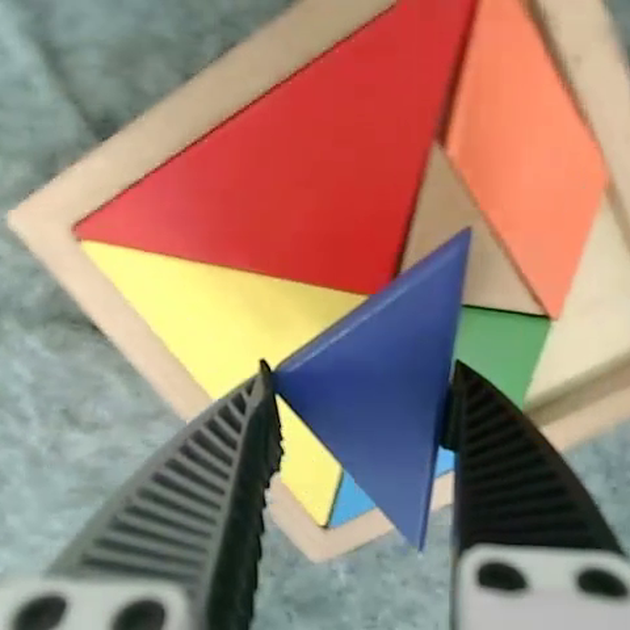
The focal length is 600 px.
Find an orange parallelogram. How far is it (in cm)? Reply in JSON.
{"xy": [525, 146], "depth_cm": 10.9}
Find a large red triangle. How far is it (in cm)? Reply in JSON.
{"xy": [303, 158], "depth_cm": 10.9}
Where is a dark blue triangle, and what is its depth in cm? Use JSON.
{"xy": [381, 381], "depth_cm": 11.5}
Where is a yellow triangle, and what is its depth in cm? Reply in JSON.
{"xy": [211, 316], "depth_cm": 12.4}
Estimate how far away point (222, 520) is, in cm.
8.5
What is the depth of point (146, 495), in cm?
8.9
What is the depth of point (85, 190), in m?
0.111
